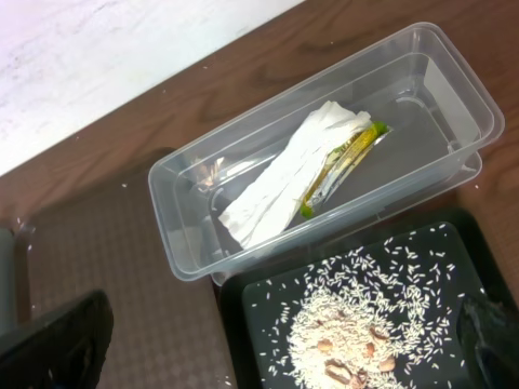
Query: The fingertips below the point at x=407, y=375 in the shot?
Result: No.
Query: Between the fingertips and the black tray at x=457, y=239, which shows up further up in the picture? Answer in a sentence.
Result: In the picture, the black tray at x=457, y=239 appears further up.
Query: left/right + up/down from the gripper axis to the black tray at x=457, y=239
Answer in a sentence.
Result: The in-plane displacement from the gripper axis to the black tray at x=457, y=239 amounts to 180 mm right and 120 mm down.
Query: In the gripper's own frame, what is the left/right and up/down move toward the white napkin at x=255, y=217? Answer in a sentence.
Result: To line the gripper up with the white napkin at x=255, y=217 in its own frame, it should move 30 mm left and 125 mm down.
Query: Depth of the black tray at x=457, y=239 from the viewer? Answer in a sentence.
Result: The black tray at x=457, y=239 has a depth from the camera of 356 mm.
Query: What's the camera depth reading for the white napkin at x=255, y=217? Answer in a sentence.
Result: The picture puts the white napkin at x=255, y=217 at a depth of 409 mm.
